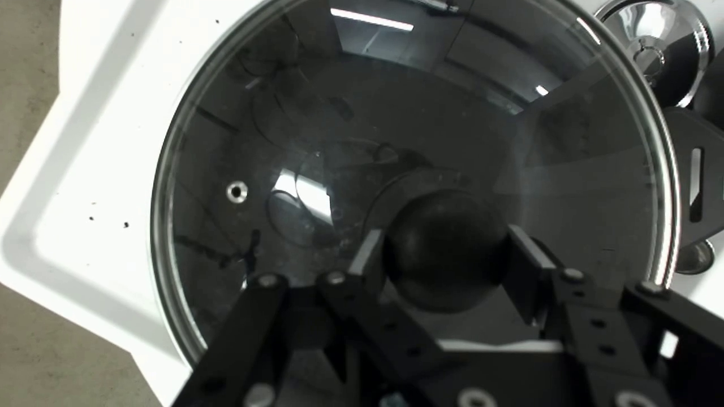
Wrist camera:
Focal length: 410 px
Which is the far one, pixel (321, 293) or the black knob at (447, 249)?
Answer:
black knob at (447, 249)
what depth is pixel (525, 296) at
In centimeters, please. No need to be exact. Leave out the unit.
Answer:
14
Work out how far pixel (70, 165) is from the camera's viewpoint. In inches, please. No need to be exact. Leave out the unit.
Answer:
12
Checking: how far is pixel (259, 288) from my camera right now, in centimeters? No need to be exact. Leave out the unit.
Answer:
12
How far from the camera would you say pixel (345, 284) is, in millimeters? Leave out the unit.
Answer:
114
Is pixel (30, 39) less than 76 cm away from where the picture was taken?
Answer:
No.
